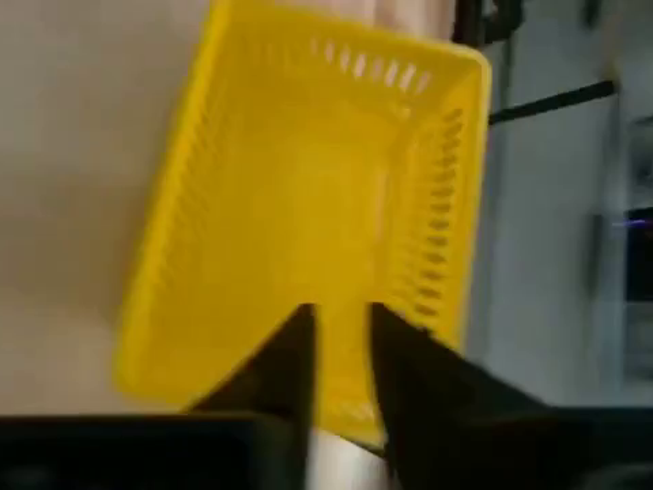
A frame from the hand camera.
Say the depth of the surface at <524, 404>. 6.2 cm
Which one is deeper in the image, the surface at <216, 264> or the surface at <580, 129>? The surface at <580, 129>
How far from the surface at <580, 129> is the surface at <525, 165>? 62.5 cm
